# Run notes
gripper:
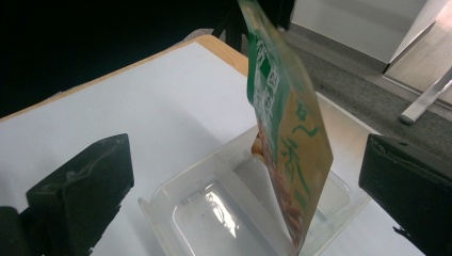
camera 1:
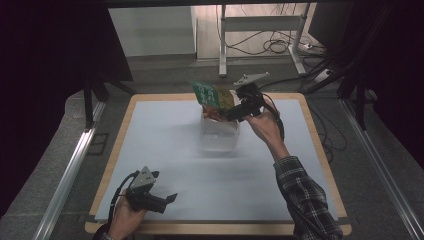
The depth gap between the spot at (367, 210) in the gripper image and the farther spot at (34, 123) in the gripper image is 9.1 centimetres.
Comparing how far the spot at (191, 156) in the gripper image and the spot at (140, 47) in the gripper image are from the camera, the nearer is the spot at (191, 156) in the gripper image.
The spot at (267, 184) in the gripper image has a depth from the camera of 30.6 centimetres.
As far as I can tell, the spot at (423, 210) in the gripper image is 6.4 centimetres from the camera.
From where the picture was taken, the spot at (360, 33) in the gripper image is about 145.3 centimetres away.
